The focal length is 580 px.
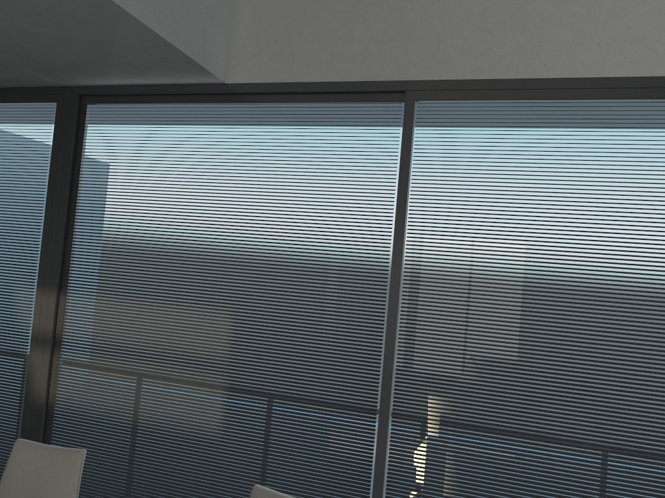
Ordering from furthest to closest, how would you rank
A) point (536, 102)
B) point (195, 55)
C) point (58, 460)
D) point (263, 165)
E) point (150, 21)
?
point (263, 165) → point (195, 55) → point (536, 102) → point (150, 21) → point (58, 460)

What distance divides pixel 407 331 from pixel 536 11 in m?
1.59

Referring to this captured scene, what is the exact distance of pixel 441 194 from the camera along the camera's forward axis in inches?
106

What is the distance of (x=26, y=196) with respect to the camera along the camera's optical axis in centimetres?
341

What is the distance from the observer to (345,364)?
2.81 m

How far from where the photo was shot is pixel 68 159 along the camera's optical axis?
3340mm

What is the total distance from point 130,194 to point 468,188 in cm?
185

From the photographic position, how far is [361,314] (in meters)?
2.77

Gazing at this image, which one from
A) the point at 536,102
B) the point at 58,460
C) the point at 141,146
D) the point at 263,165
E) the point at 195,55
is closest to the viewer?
the point at 58,460

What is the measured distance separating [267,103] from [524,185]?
53.7 inches

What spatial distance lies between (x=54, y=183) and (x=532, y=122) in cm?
264

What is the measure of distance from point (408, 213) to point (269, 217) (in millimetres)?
709

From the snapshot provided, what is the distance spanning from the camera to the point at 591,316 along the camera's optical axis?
2.48m

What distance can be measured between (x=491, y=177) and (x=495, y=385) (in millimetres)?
939

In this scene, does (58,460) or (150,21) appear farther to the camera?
(150,21)

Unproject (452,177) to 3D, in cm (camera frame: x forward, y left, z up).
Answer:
(268, -56, 33)

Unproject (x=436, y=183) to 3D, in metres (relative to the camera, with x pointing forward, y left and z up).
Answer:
(2.71, -0.49, 0.31)

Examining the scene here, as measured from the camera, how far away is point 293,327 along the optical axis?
2896 mm

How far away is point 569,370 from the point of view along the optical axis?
2488 millimetres

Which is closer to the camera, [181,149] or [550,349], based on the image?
[550,349]

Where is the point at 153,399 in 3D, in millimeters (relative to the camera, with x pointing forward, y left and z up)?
(3072, 954, -805)

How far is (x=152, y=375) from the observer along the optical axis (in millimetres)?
3078

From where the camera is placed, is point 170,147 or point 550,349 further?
point 170,147
